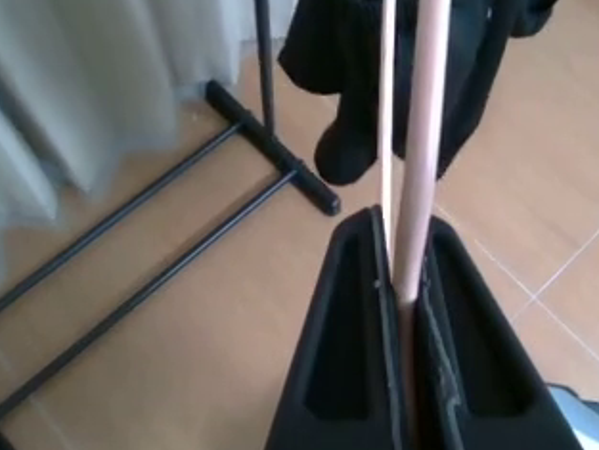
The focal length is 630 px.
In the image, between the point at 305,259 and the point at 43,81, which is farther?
the point at 305,259

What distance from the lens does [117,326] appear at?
3.971ft

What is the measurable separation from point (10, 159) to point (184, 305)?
397 mm

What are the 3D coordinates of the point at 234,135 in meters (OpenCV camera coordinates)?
(-0.139, -0.194, 1.390)

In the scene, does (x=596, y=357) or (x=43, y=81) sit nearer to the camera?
(x=43, y=81)

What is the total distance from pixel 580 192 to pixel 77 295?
3.529 ft

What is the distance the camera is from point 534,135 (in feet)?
4.63

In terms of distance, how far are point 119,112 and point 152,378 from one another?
518 millimetres

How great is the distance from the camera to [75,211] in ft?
4.28

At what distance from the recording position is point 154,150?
1.37 metres

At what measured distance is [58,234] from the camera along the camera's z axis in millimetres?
1284

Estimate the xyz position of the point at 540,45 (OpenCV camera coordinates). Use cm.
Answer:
(59.6, -44.5, 152.9)

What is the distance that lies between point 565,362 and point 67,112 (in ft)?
3.39

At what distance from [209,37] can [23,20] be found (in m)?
0.40

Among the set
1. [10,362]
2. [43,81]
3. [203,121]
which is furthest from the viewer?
[203,121]

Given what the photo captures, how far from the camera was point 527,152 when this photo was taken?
4.572 ft

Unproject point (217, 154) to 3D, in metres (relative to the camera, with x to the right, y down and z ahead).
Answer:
(-0.174, -0.151, 1.373)

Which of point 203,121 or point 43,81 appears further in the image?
point 203,121

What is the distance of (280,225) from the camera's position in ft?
4.29

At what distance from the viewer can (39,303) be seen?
4.016 feet

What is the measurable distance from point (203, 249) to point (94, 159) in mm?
278

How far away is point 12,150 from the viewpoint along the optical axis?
3.474ft

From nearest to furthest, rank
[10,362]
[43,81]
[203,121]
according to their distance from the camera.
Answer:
1. [43,81]
2. [10,362]
3. [203,121]
